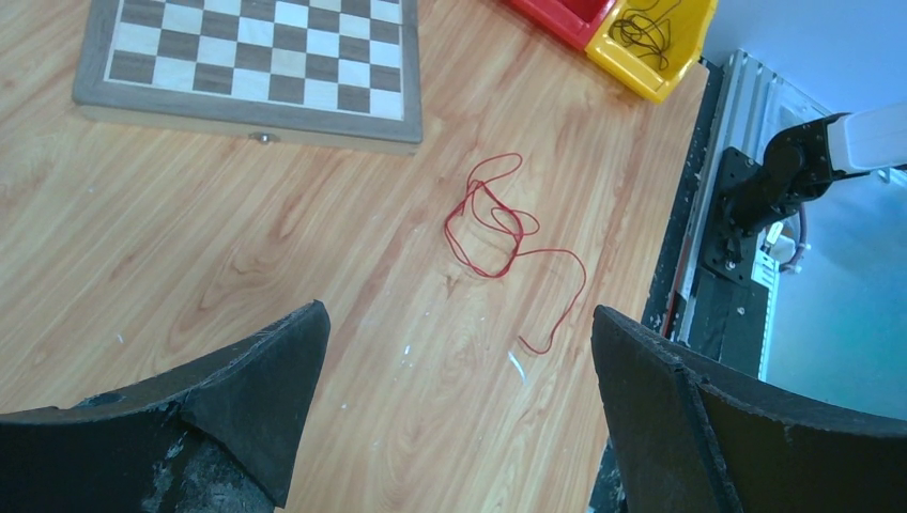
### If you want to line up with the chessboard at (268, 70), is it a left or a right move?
Left

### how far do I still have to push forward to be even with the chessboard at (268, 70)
326 mm

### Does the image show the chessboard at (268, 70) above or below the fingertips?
Above

